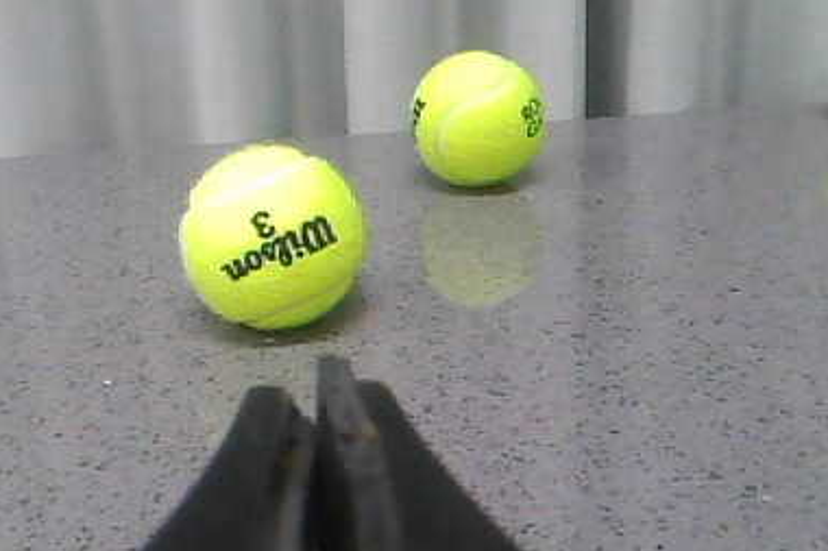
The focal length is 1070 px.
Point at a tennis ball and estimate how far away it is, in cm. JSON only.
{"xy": [273, 231], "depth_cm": 36.4}
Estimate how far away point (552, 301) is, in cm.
40.4
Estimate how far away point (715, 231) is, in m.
0.462
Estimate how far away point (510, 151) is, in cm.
52.8
